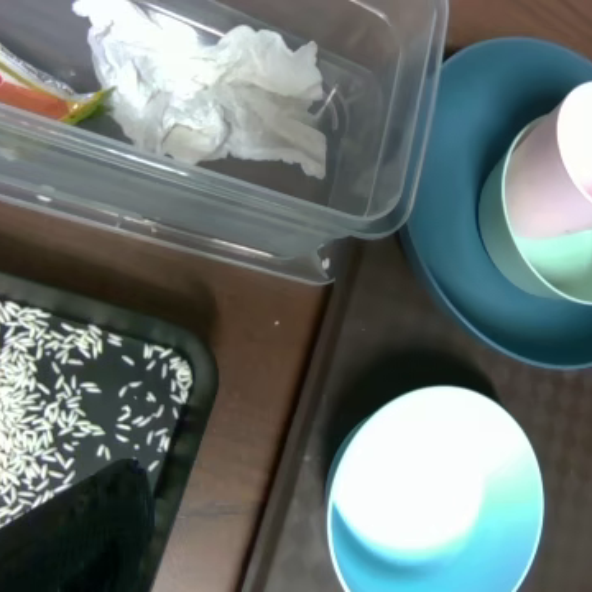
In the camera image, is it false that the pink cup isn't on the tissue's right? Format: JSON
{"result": "yes"}
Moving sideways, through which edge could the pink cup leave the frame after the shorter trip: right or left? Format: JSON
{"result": "right"}
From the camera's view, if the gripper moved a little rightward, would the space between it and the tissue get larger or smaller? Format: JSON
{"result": "larger"}
